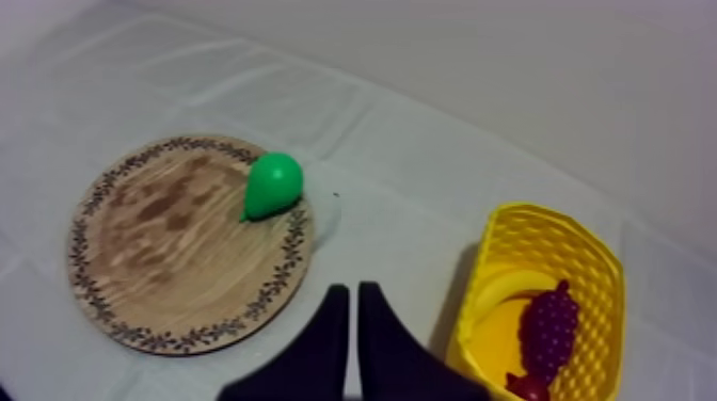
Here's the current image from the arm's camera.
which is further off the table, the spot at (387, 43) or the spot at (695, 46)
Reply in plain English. The spot at (695, 46) is higher.
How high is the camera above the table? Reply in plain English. It's 407 millimeters up.
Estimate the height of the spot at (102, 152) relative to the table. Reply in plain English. Its height is 0 millimeters.
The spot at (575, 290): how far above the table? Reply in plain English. Its height is 32 millimeters.
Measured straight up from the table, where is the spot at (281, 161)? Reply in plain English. It's 69 millimeters up.
